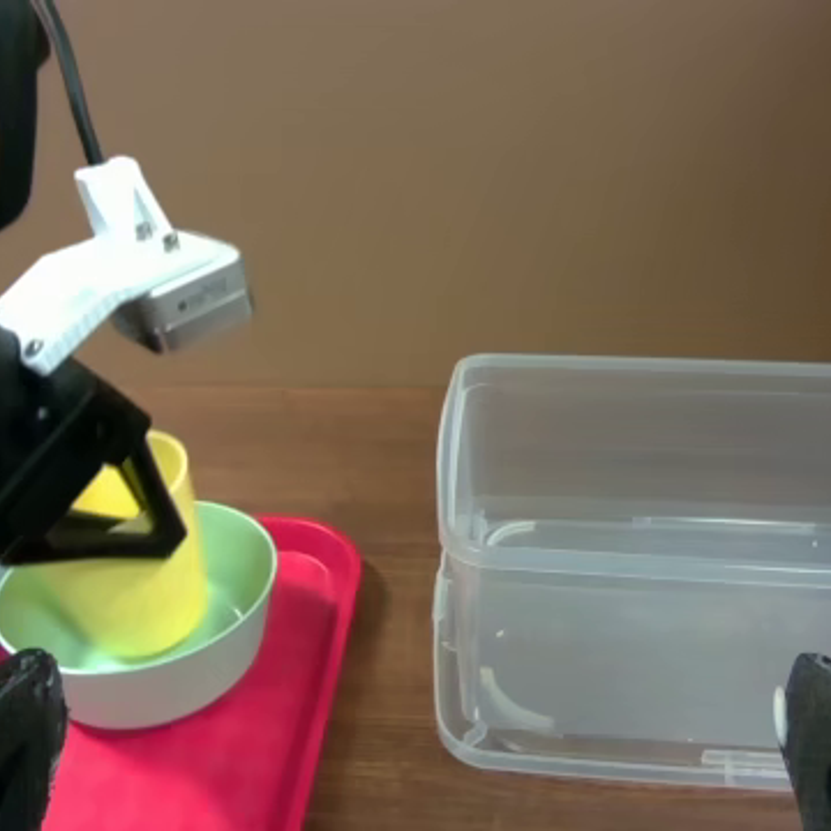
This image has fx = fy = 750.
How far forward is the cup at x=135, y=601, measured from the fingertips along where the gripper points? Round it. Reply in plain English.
Along the tool axis, the cup at x=135, y=601 sits beyond the tool tip by 18 cm.
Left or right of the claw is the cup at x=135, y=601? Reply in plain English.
To bring the tool in line with the cup at x=135, y=601, nudge it left.
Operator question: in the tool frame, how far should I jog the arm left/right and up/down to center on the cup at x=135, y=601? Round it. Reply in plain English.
To center the cup at x=135, y=601 on the tool axis, the gripper moves 12 cm to the left and 13 cm down.
